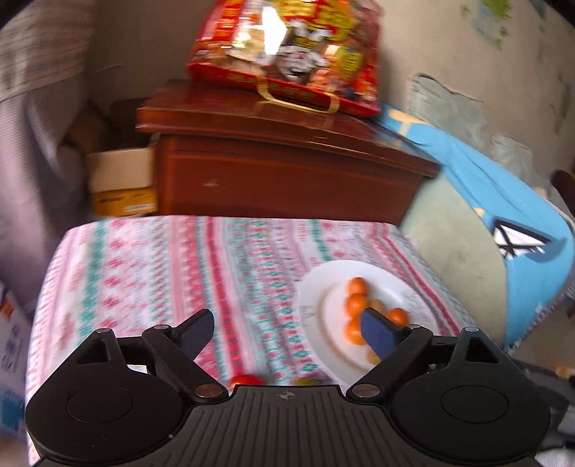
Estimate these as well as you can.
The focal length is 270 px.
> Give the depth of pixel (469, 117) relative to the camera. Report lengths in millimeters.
710 mm
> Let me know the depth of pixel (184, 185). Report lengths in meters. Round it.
0.32 m
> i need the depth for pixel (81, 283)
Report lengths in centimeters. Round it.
23 cm
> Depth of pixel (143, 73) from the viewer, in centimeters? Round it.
49 cm
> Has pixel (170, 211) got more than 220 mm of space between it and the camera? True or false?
True
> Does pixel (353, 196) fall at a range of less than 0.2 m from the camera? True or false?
False
